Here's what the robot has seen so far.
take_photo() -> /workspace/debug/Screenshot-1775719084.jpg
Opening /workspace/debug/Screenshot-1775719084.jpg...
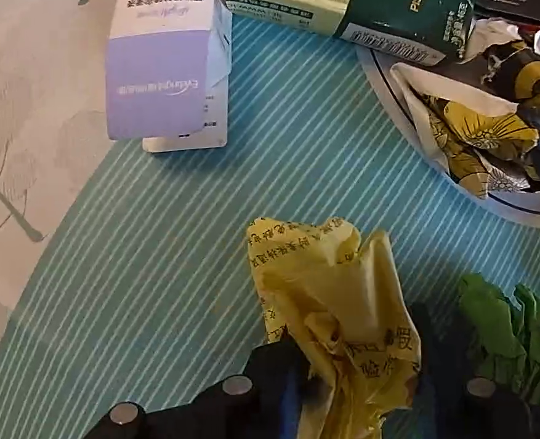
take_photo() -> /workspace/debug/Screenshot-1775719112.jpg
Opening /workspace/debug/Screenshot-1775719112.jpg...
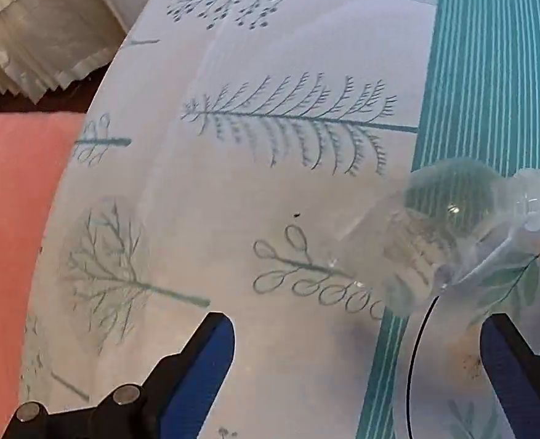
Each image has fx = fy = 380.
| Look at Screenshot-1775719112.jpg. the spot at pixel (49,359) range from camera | 223 millimetres. |
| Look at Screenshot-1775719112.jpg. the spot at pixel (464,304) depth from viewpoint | 153 millimetres. |
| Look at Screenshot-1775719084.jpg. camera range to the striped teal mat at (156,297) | 132 millimetres. |
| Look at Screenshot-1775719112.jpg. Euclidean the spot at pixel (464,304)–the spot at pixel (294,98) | 144 millimetres. |
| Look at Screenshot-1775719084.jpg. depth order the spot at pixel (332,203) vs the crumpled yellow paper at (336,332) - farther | The spot at pixel (332,203). |
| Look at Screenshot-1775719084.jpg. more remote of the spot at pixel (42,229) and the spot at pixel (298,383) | The spot at pixel (42,229). |
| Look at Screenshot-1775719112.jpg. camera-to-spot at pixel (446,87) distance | 184 millimetres. |
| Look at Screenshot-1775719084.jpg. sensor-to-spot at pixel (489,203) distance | 144 millimetres. |
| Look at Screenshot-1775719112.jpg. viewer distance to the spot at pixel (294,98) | 211 millimetres. |
